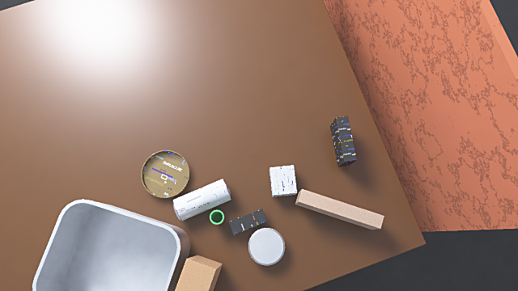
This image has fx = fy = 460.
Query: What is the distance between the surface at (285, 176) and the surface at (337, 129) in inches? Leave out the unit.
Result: 6
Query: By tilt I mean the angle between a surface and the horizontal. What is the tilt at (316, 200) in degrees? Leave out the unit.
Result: 0
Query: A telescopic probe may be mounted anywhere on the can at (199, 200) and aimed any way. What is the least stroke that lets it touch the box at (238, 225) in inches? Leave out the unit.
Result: 2
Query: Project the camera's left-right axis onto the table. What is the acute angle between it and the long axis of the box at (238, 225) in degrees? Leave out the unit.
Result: 21
